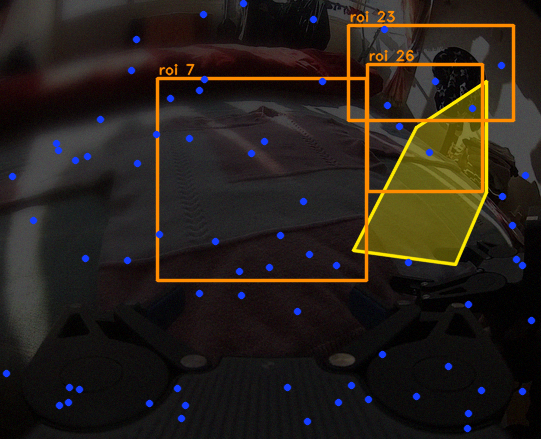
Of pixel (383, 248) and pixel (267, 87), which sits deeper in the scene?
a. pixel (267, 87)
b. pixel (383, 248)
a
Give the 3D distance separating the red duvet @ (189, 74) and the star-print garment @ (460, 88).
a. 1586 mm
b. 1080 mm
b
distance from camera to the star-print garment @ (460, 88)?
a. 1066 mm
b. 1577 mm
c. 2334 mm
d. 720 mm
d
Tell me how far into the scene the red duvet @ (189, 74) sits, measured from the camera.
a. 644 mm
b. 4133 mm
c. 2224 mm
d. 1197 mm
a
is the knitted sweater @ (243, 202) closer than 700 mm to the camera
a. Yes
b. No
a
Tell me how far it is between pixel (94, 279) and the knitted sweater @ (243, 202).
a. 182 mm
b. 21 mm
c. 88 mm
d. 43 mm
a
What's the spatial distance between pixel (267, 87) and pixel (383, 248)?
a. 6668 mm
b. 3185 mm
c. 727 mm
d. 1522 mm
c
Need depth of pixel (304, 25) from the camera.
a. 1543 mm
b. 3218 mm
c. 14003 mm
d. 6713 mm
a
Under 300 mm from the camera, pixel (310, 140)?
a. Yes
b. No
b
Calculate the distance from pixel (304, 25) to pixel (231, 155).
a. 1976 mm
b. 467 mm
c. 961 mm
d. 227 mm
a
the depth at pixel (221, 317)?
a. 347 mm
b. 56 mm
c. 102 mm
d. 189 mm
d
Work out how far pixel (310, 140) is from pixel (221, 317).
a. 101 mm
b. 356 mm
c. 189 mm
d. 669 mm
b
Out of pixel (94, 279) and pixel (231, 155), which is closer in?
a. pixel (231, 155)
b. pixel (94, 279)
b
